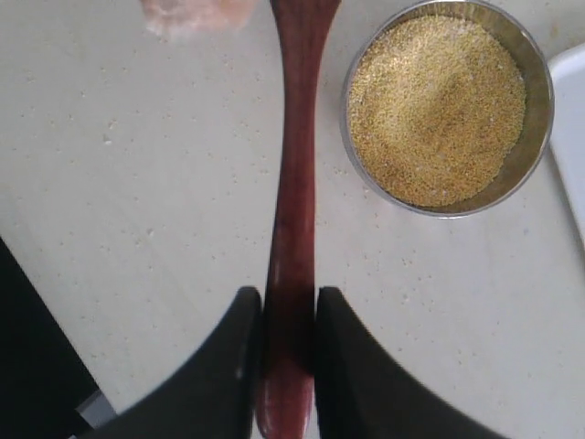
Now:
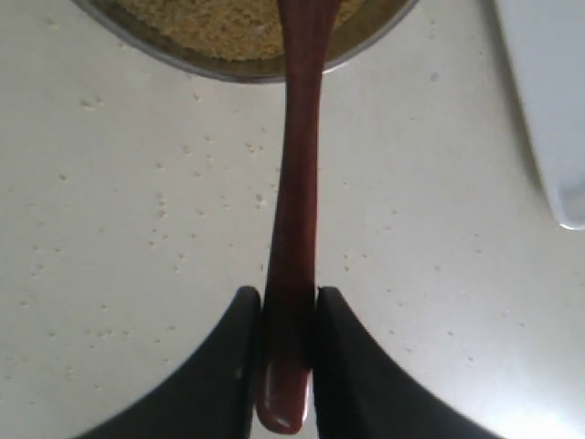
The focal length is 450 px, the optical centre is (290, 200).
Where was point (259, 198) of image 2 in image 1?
[404, 297]
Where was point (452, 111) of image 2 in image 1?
[540, 256]
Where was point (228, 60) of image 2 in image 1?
[416, 205]
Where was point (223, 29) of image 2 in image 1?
[416, 190]
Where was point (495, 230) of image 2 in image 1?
[577, 352]
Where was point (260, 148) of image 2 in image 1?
[410, 262]
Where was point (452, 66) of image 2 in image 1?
[539, 226]
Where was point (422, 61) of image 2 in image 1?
[518, 221]
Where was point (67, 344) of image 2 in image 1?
hidden
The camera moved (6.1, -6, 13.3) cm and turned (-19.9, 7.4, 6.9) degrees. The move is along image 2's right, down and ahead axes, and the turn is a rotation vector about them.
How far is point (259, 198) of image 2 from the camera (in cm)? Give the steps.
Same point in image 1: (404, 297)
Lens distortion: small
Without the rotation = (404, 297) rotated by (19.9, -7.4, -6.9) degrees = (344, 128)
Shift in x = 344 - 259 = 85 px
Pixels from centre = 344 - 290 = 54 px
Depth = (focal length * move right - pixels from centre * move ahead) / shift = (450 * 6.1 - 54 * 13.3) / 85 = (2745 - 718.2) / 85 = 2026.8 / 85 = 23.8 cm
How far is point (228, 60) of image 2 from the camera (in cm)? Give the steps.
Same point in image 1: (416, 205)
Lens distortion: small
Without the rotation = (416, 205) rotated by (19.9, -7.4, -6.9) degrees = (351, 32)
Shift in x = 351 - 228 = 123 px
Pixels from centre = 351 - 290 = 61 px
Depth = (focal length * move right - pixels from centre * move ahead) / shift = (450 * 6.1 - 61 * 13.3) / 123 = (2745 - 811.3) / 123 = 1933.7 / 123 = 15.7 cm
